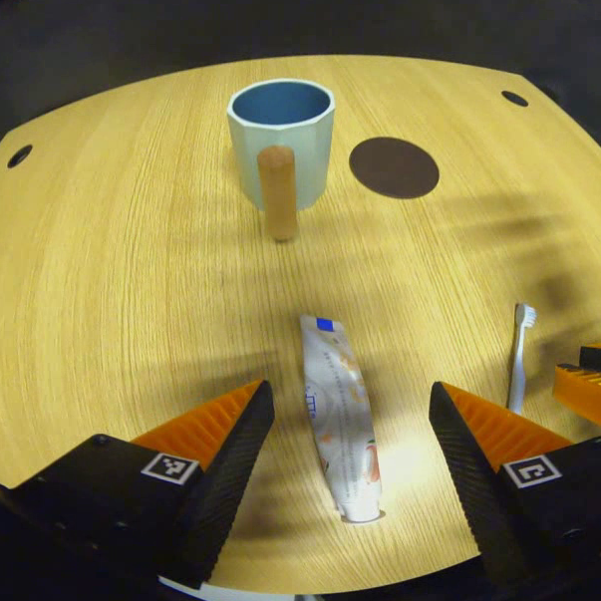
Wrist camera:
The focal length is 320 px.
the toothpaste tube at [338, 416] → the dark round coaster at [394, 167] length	24.8 centimeters
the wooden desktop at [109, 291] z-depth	20.2 centimeters
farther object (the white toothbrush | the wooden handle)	the white toothbrush
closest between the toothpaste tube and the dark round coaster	the toothpaste tube
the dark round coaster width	9.1 centimeters
